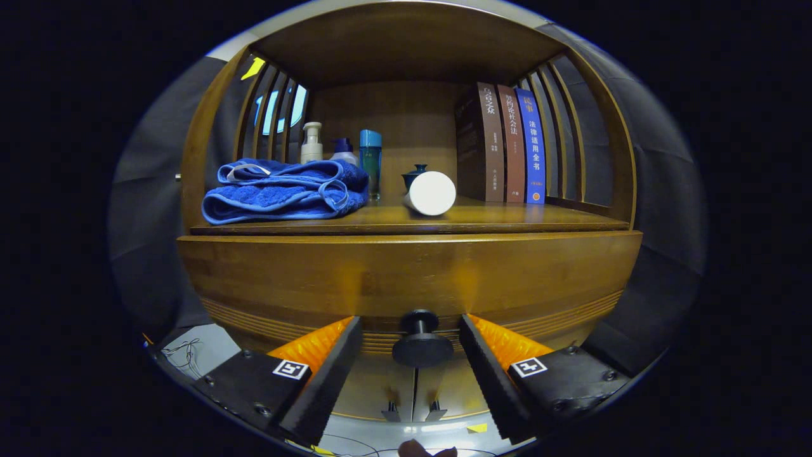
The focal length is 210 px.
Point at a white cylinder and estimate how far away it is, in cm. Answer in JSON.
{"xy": [431, 193], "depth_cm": 17.2}
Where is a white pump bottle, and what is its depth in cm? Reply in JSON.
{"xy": [311, 143], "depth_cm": 34.6}
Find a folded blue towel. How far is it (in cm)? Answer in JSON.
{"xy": [285, 190], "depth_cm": 17.5}
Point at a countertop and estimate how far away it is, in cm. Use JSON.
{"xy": [444, 219], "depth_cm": 16.3}
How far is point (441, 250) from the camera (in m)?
0.134
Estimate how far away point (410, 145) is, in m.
0.477
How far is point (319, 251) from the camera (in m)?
0.133
